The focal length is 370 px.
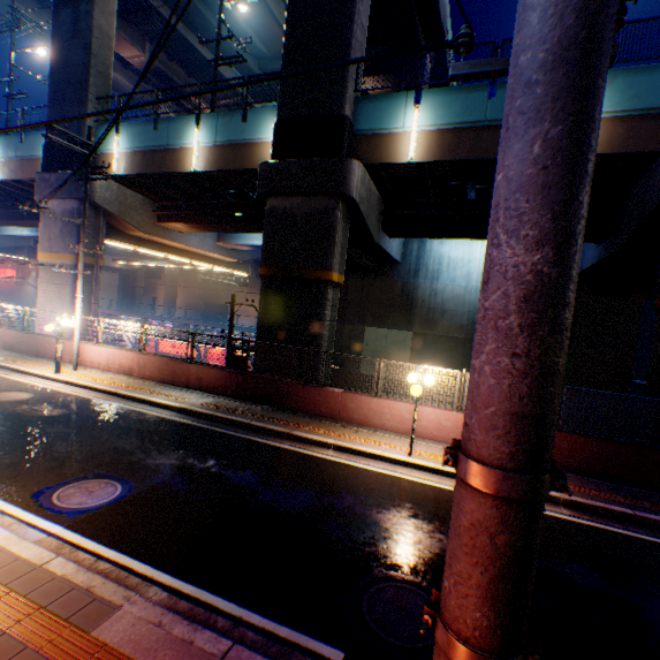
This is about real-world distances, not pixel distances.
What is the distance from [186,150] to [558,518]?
1950 centimetres

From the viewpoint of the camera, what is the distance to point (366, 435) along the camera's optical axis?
1093cm

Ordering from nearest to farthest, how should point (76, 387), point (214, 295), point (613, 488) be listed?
point (613, 488), point (76, 387), point (214, 295)

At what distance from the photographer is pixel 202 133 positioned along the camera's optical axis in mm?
17081

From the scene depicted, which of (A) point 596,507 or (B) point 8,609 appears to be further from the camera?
(A) point 596,507

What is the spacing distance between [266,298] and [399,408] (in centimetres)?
704

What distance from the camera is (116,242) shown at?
2226 cm

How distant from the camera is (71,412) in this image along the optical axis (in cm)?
1106

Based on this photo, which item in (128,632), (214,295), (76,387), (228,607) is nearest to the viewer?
(128,632)

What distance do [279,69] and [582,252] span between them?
28028 millimetres

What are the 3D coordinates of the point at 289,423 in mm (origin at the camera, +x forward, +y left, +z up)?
(11392, 1235, -2908)

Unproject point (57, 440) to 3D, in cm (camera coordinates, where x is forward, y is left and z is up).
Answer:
(897, 654, -267)

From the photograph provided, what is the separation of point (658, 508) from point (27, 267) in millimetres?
62079

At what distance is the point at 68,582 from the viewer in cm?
440

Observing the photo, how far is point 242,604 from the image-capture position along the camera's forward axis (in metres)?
4.55

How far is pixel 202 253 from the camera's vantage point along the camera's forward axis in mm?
28241

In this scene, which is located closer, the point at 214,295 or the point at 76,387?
the point at 76,387

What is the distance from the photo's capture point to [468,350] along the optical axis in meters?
21.0

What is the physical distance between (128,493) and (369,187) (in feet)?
43.6

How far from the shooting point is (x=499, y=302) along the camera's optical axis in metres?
0.83

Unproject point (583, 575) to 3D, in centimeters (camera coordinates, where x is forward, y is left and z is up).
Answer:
(568, -405, -392)

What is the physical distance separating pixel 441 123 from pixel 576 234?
14648 millimetres
